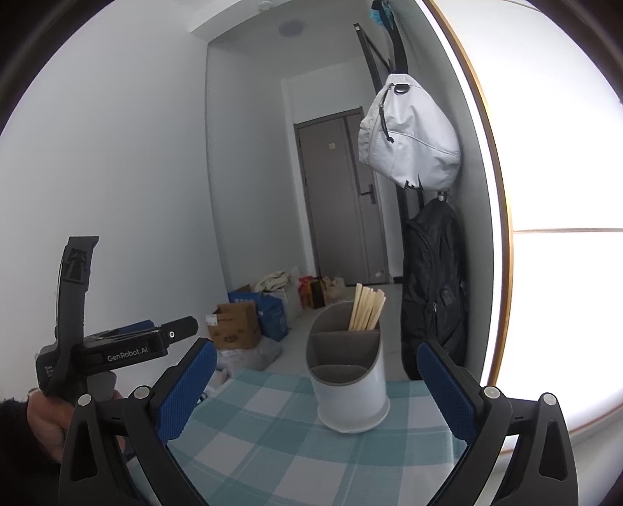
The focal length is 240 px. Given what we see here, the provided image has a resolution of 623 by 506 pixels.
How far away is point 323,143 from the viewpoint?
2491 millimetres

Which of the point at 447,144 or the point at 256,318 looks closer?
the point at 447,144

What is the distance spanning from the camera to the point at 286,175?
8.124ft

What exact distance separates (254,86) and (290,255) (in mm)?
1850

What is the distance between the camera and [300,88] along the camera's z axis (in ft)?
7.839

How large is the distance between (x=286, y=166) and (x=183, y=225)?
5.325ft

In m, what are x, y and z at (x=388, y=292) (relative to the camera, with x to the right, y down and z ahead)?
(0.671, 0.214, 2.258)

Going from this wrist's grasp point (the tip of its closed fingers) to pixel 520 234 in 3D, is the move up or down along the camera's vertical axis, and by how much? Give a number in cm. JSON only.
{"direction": "up", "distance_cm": 9.2}

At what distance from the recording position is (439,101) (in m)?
0.397

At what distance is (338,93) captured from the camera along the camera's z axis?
2259 mm

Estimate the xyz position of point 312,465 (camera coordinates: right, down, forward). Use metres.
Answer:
(-0.009, 0.257, 0.240)

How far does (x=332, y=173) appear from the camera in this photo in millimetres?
2541

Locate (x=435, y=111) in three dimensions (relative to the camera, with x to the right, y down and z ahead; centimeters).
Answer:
(22.2, -30.1, 34.5)

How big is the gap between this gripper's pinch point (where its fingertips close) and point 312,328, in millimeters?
233

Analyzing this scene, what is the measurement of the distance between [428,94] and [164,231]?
1263mm

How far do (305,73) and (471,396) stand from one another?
3.417 metres

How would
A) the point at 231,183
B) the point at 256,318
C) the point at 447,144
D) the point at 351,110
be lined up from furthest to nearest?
the point at 351,110 → the point at 231,183 → the point at 256,318 → the point at 447,144

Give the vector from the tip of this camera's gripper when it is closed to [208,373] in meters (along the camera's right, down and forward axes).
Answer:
(-0.051, 0.010, -0.036)

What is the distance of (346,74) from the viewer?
2.153m

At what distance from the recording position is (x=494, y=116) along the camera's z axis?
241 mm

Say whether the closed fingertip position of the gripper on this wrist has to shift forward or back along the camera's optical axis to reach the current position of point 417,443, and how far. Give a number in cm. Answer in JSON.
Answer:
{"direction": "forward", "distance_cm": 11.1}

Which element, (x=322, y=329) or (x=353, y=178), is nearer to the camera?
(x=322, y=329)

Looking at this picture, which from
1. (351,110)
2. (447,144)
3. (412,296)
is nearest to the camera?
(447,144)

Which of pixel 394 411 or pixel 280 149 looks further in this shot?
pixel 280 149

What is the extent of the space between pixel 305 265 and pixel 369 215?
0.910 metres

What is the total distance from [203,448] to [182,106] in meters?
1.706

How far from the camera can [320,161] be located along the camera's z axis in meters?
2.557
